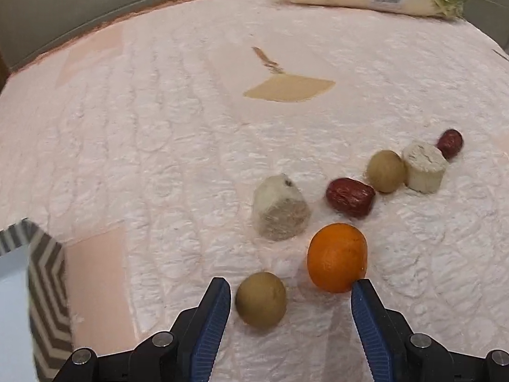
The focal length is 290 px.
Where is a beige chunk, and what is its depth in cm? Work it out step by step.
Pixel: (281, 211)
Edge pixels: (263, 181), (291, 237)
Size in pixels = √((291 − 263)² + (237 − 181)²) = 63 px
Real size ≈ 3.2 cm
Distance from the camera = focal length × real size / size in pixels = 290 × 3.2 / 63 = 14.7 cm
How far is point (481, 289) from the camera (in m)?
0.138
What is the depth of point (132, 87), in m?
0.221
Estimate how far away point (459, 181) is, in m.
0.176
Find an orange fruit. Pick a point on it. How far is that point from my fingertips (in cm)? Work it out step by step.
Where the fingertips would meet: at (288, 293), depth ≈ 13.1 cm
Orange fruit: at (338, 249), depth ≈ 12.0 cm
Forward = object depth − fingertip depth = 12.0 − 13.1 = -1.1 cm
Right of the fingertips ≈ 2.1 cm
Down from the fingertips ≈ -2.2 cm
Total distance = √(forward² + right² + down²) = √((-1.1)² + 2.1² + (-2.2)²) = 3.2 cm
